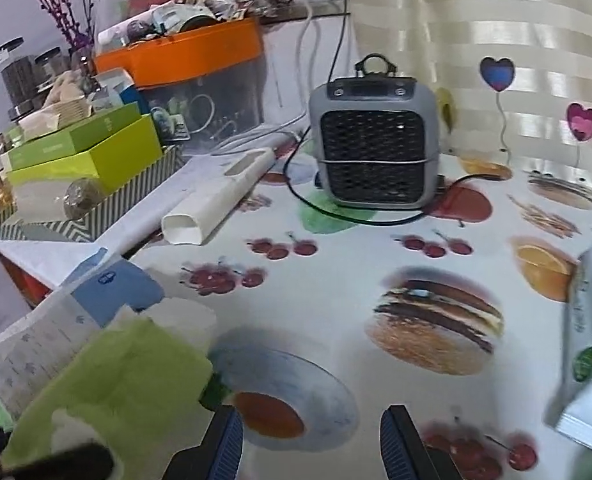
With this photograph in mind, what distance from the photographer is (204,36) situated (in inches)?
20.84

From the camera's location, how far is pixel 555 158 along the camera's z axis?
0.430m

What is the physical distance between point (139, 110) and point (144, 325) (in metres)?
0.554

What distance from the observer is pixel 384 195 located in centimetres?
37.3

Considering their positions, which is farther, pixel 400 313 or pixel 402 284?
pixel 402 284

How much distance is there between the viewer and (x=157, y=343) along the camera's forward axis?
0.162m

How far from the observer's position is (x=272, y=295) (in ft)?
1.007

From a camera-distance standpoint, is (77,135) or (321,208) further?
(77,135)

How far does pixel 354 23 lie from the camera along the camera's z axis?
0.496 meters

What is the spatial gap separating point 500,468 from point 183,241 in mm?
339

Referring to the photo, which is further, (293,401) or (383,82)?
(383,82)

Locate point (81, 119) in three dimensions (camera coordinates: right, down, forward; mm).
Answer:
(-336, -208, 542)

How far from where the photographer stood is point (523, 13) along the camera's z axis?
0.366 m

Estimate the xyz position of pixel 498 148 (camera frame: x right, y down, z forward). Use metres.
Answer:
(0.268, -0.135, 0.473)

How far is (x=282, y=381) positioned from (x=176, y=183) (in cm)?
40.6

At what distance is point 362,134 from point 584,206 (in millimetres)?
277

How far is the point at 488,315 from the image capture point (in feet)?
0.836

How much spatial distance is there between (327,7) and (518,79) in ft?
1.072

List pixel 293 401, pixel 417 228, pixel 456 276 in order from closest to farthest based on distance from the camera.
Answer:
pixel 293 401, pixel 456 276, pixel 417 228

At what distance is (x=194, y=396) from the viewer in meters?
0.163

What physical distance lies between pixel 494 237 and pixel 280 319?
21.2 cm

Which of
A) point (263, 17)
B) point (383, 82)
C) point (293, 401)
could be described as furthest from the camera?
point (263, 17)

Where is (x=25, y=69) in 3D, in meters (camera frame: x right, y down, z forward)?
(-0.683, -0.482, 0.771)
